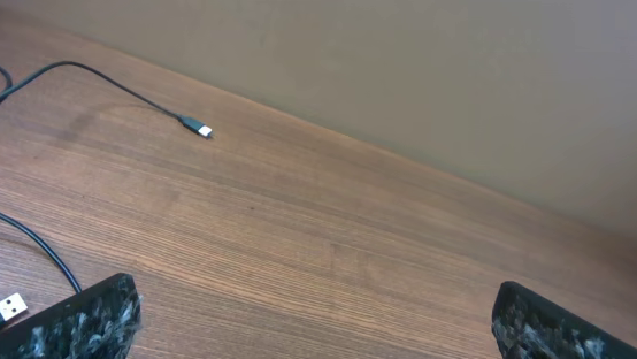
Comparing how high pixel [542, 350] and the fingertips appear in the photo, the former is lower.
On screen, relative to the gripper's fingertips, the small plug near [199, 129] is higher.
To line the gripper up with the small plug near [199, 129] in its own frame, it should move 154 millimetres to the left and 96 millimetres down.
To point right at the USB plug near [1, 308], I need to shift 191 millimetres to the left and 103 millimetres down.
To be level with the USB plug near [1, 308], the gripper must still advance 89 millimetres.
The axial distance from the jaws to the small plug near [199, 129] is 372 millimetres.
